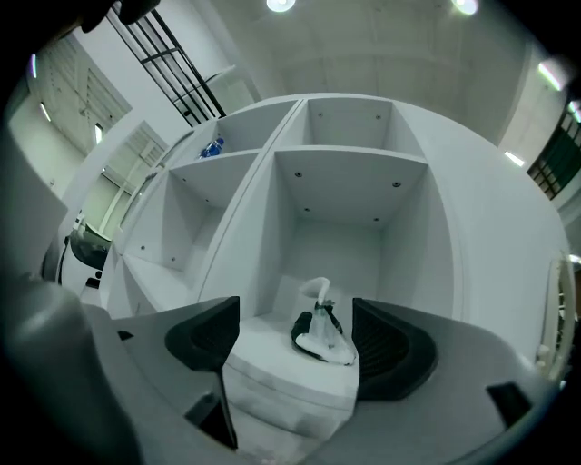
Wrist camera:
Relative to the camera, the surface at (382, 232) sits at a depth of 34.1 centimeters.
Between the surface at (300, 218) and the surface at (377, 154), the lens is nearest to the surface at (377, 154).
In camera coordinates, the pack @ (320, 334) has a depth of 14.1 centimeters.
